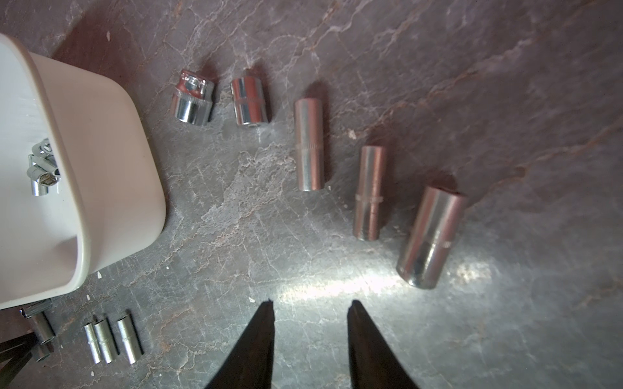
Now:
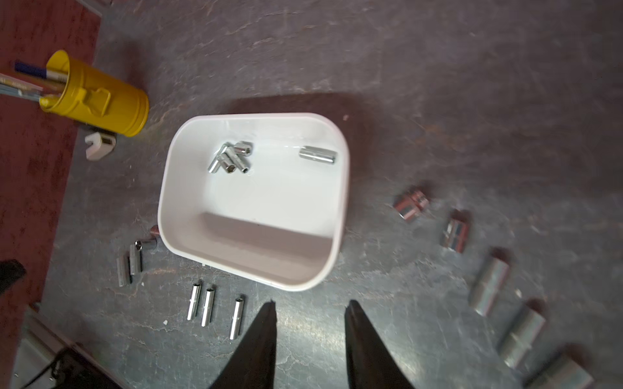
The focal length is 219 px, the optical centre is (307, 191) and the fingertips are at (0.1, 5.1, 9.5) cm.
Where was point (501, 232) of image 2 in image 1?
[303, 63]
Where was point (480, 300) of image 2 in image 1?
[302, 171]
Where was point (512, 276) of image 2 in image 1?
[335, 114]
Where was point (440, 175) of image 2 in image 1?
[216, 35]
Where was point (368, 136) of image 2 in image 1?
[135, 43]
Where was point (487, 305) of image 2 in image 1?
[311, 172]
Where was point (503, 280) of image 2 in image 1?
[319, 126]
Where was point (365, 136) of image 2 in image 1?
[133, 45]
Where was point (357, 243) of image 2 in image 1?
[183, 186]
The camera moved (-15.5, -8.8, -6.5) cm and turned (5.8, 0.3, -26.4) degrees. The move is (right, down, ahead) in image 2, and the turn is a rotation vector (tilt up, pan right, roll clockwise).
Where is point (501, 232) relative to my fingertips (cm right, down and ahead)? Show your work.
Same point in image 1: (303, 63)
Lens distortion: small
With the camera's turn undone = (303, 63) rotated by (-5.8, -0.3, 26.4) degrees = (352, 101)
Disparity in x = 352 - 501 = -149 px
Pixels from centre = 352 - 307 = 45 px
Depth = (focal length × move right - pixels from centre × move ahead) / disparity = (219 × (-15.5) - 45 × (-6.5)) / (-149) = (-3394.5 - (-292.5)) / (-149) = -3102 / (-149) = 20.8 cm
Right of the camera ≈ 18.5 cm
Down from the camera ≈ 3.6 cm
From the fingertips = (right, down, depth) - fingertips = (18.5, 3.6, 20.8) - (0.1, 5.1, 9.5) = (18.4, -1.5, 11.3) cm
Between the fingers? no
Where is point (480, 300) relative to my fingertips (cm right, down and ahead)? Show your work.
Same point in image 1: (302, 171)
Lens distortion: small
With the camera's turn undone = (302, 171) rotated by (-5.8, -0.3, 26.4) degrees = (305, 192)
Disparity in x = 305 - 480 = -175 px
Pixels from centre = 305 - 307 = -2 px
Depth = (focal length × move right - pixels from centre × move ahead) / disparity = (219 × (-15.5) - (-2) × (-6.5)) / (-175) = (-3394.5 - 13) / (-175) = -3407.5 / (-175) = 19.5 cm
Right of the camera ≈ 15.5 cm
Down from the camera ≈ 9.1 cm
From the fingertips = (right, down, depth) - fingertips = (15.5, 9.1, 19.5) - (0.1, 5.1, 9.5) = (15.4, 4.0, 10.0) cm
Between the fingers? no
